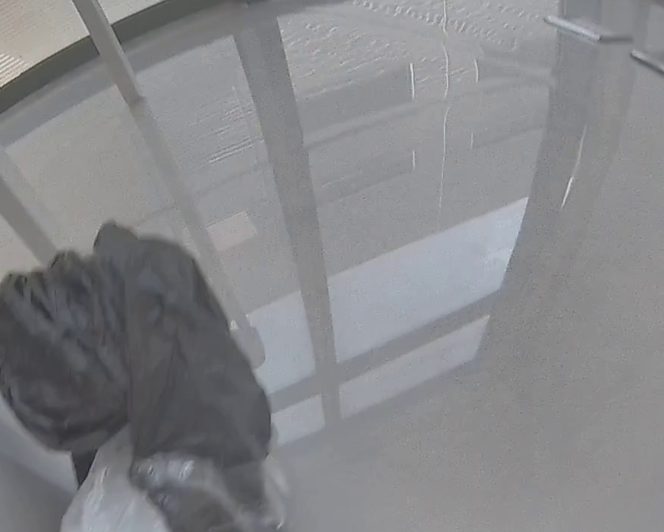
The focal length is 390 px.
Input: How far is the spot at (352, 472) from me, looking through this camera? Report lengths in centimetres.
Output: 15.1 centimetres
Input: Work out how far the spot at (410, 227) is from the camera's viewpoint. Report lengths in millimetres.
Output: 259 millimetres
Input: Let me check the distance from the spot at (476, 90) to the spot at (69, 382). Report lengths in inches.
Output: 17.3 inches
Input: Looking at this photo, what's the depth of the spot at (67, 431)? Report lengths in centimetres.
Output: 9.1 centimetres
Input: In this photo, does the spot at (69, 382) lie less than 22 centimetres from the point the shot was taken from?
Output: Yes
